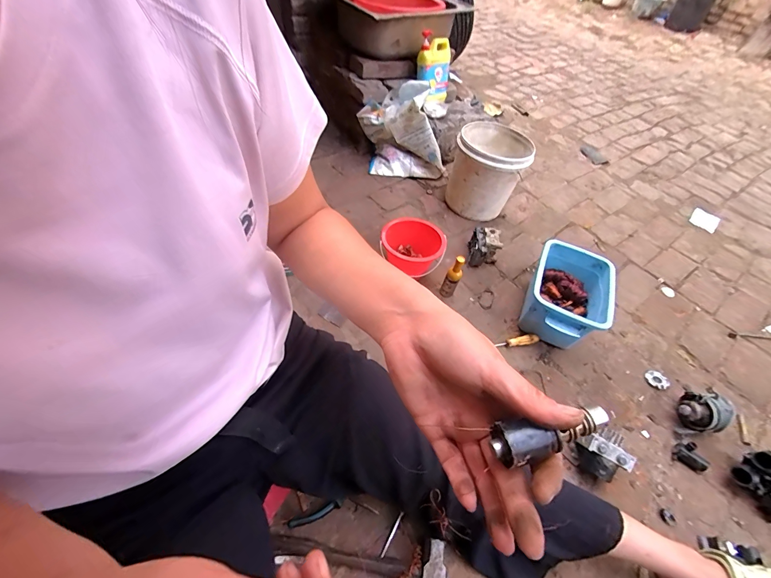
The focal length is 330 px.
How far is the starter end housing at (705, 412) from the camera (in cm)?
78.0
